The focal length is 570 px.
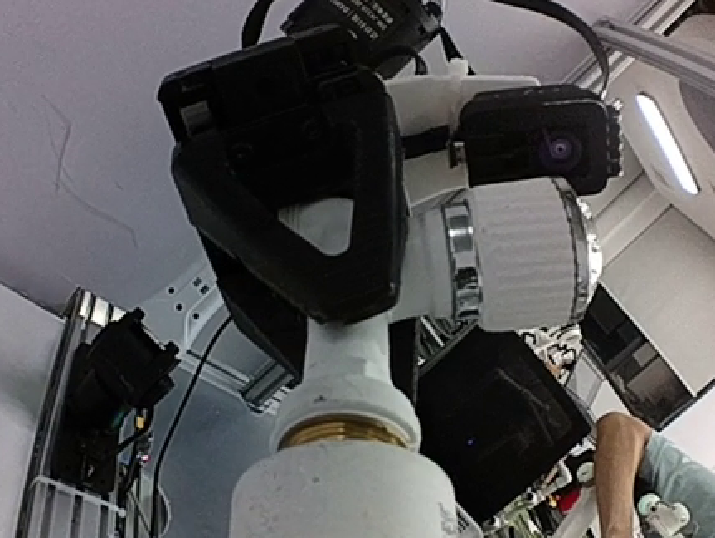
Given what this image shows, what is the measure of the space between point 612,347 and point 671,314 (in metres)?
0.663

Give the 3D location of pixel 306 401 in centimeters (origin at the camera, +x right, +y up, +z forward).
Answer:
(-0.9, -2.3, 9.7)

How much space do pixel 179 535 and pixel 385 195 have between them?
549 millimetres

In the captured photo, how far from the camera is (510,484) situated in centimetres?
153.9

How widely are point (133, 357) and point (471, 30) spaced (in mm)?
504

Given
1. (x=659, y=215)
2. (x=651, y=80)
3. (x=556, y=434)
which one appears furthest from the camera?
(x=659, y=215)

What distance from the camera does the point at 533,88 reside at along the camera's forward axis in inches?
6.88

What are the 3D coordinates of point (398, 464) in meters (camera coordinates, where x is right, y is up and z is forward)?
(0.007, -0.029, 0.082)

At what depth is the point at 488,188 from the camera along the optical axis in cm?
13.0

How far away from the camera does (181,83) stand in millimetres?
161

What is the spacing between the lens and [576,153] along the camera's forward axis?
0.555ft

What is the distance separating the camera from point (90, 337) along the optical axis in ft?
2.120

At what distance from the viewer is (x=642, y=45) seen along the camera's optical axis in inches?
22.13

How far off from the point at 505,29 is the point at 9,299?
0.675 meters

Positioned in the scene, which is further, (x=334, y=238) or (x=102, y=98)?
(x=102, y=98)

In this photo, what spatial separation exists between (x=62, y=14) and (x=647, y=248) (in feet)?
17.054

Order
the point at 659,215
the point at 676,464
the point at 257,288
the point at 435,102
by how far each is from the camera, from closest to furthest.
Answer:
the point at 257,288 < the point at 435,102 < the point at 676,464 < the point at 659,215

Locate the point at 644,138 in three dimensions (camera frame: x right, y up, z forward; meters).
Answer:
(2.279, 1.052, 4.034)

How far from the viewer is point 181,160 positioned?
15.4cm

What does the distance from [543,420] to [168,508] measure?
1.284 meters

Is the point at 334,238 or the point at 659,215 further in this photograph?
the point at 659,215

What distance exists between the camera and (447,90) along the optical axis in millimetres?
187
